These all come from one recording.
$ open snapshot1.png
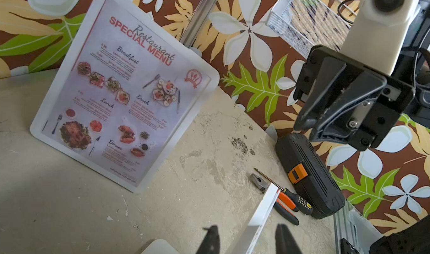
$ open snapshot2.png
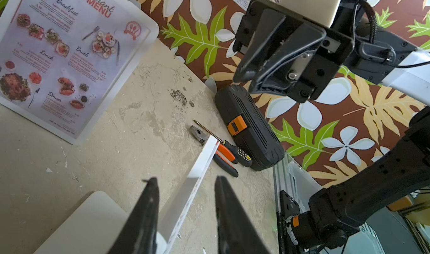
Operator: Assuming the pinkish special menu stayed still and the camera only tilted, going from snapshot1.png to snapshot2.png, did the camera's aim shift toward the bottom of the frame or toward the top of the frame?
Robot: Toward the bottom of the frame
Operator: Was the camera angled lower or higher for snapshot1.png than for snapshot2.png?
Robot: Higher
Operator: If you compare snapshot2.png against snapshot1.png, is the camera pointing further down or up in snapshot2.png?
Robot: Down
